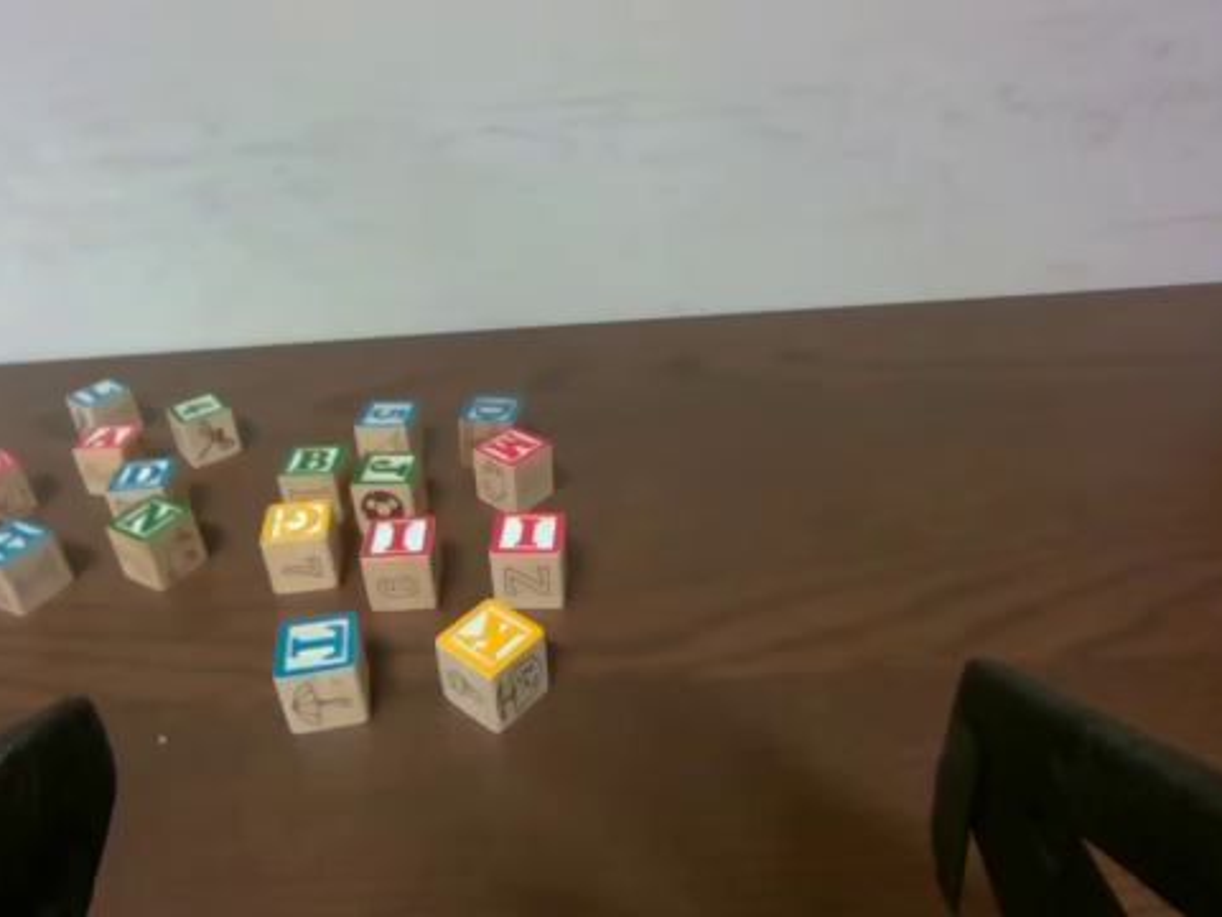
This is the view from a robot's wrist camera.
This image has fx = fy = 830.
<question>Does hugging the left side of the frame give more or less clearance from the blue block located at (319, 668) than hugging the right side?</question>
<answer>Less.</answer>
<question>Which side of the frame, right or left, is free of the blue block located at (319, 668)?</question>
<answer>Right.</answer>
